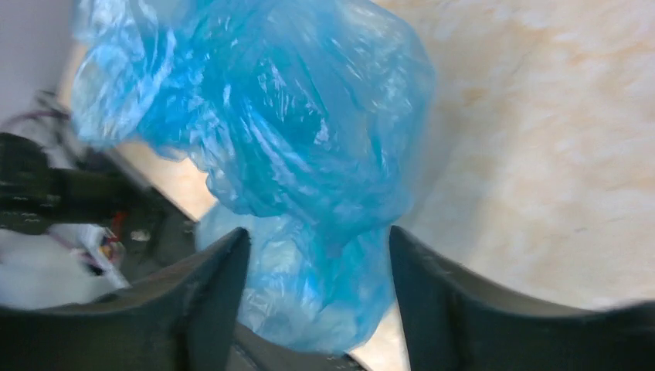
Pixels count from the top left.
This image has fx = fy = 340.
depth at the bag @ <286, 139> = 13.8 centimeters.
more distant: the surface at <42, 297> or the surface at <611, 47> = The surface at <42, 297>.
depth margin the surface at <279, 349> over the surface at <570, 107> = 8.0 centimeters.
farthest of the surface at <69, 187> and the surface at <36, 268> = The surface at <36, 268>.
